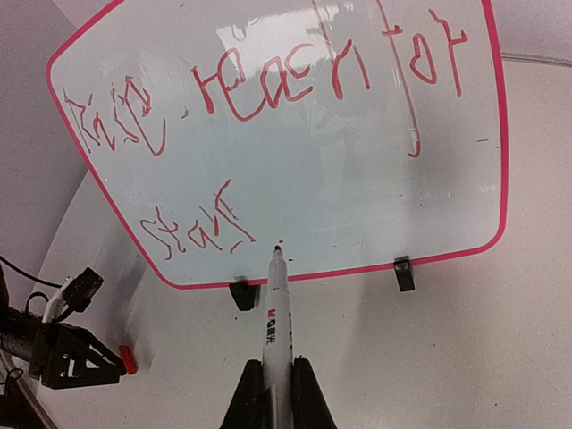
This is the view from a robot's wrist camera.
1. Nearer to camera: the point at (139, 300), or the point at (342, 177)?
the point at (342, 177)
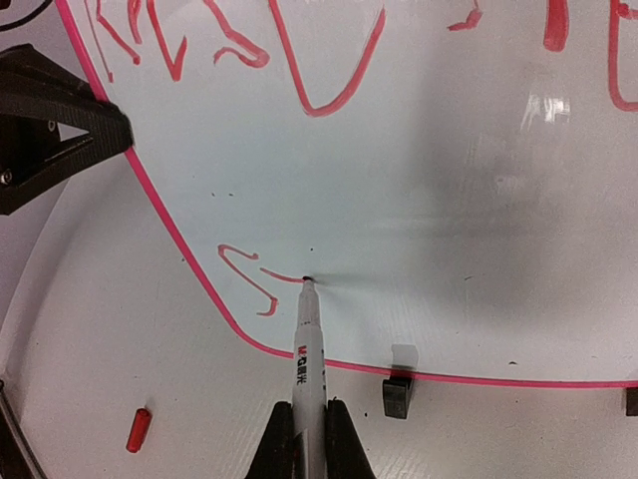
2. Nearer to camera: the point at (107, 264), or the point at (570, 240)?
the point at (570, 240)
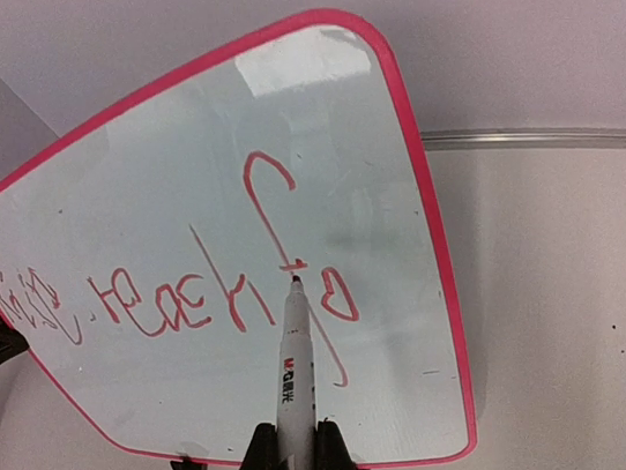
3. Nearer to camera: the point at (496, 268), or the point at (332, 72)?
the point at (332, 72)
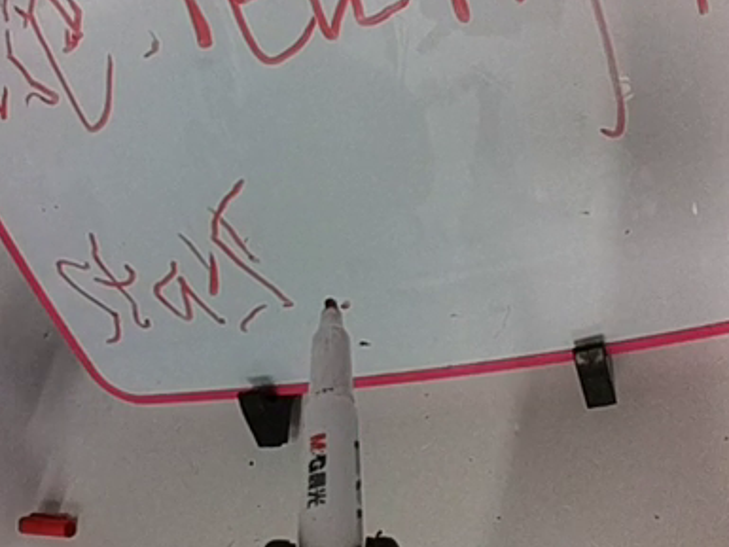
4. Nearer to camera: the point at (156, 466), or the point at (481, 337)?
the point at (481, 337)
